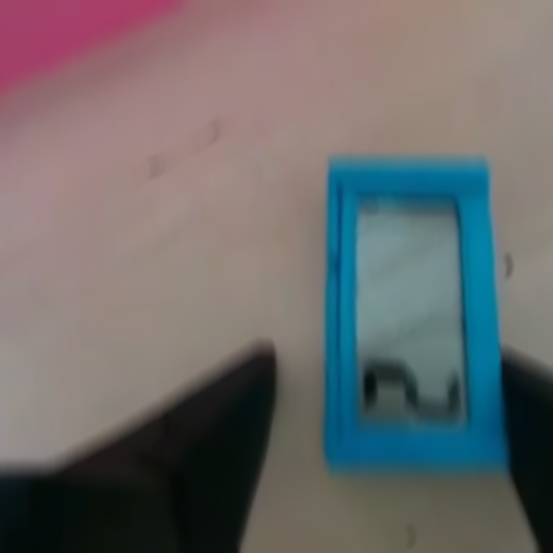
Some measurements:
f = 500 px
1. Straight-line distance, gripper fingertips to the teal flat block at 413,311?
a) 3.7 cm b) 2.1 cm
b
